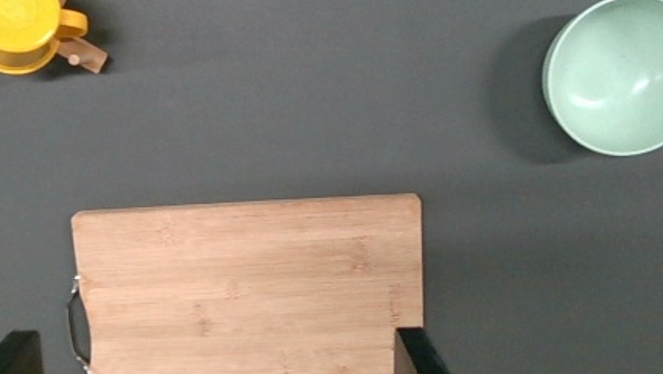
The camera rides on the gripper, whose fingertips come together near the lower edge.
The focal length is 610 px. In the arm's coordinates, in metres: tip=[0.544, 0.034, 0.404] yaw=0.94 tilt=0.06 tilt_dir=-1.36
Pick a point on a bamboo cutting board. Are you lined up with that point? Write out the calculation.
Bamboo cutting board: at (245, 318)
Going straight down, the gripper lands at: (265, 146)
Gap right in the image: about -0.023 m
Gap up in the image: about -0.168 m
Image right, in the arm's axes = (cos(yaw), sin(yaw)) = (cos(0.94), sin(0.94)) = (0.590, 0.808)
Image up, in the arm's axes = (-sin(yaw), cos(yaw)) = (-0.808, 0.590)
Move = gap right * image right + gap up * image up = -0.023 * (0.590, 0.808) + (-0.168) * (-0.808, 0.590) = (0.122, -0.118) m
Goal = tip + move = (0.544, 0.034) + (0.122, -0.118) = (0.666, -0.084) m
Length of the move = sqrt(0.122^2 + (-0.118)^2) = 0.170 m
Lined up (within 0.02 m)? 0.170 >= 0.02, so no
